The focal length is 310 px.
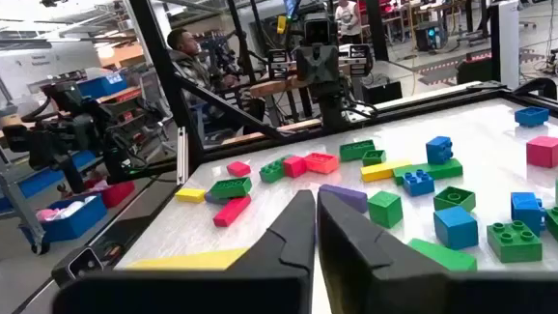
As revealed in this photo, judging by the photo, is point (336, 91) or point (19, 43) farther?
point (19, 43)

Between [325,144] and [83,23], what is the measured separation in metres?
4.671

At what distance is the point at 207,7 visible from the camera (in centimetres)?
420.0

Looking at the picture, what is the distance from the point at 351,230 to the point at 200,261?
10.59 inches

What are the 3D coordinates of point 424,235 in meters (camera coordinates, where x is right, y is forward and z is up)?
(0.160, 0.343, -0.086)

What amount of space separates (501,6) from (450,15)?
1915mm

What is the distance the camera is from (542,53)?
11.327 ft

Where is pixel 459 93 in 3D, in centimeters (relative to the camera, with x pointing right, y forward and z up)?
(43.1, 74.3, 15.2)

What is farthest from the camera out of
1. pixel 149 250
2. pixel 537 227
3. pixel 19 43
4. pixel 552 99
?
pixel 19 43

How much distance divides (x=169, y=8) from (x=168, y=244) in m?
4.485

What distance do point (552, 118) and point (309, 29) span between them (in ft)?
1.453

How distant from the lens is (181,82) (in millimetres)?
789

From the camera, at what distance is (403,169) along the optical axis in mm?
467

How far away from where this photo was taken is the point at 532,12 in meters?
4.265

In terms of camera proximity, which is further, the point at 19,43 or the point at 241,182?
the point at 19,43

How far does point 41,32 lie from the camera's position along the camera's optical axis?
3980mm

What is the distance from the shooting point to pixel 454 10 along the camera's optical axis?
4.336 metres

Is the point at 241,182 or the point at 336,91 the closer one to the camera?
the point at 241,182

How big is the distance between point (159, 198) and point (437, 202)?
1.827ft

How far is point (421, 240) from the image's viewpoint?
31.9cm

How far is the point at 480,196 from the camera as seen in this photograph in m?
0.378

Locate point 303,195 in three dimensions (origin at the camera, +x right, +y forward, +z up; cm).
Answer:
(0.8, 10.1, -1.2)

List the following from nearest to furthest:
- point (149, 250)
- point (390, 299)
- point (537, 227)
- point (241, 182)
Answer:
1. point (390, 299)
2. point (537, 227)
3. point (149, 250)
4. point (241, 182)
